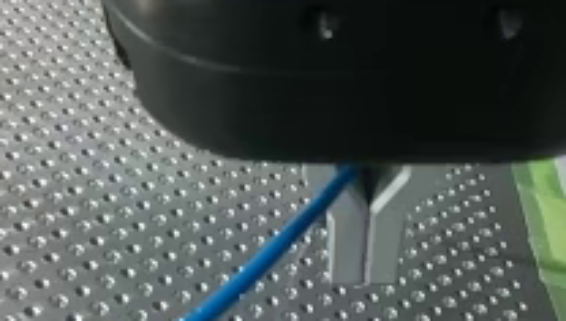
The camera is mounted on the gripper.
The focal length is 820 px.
Question: The spot at pixel (540, 303) is how far from the camera? In centimeters, please. No need to be exact. Just the number.
Answer: 52

Question: Tell me how far into the scene the spot at pixel (504, 205) sits, measured from the camera. In centimeters, please. No need to be exact. Just the number.
Answer: 60

Question: Could you work out the distance between the spot at pixel (504, 205) and the spot at pixel (251, 240)? In centimeters, please. No need to be exact. Just the number.
Answer: 21

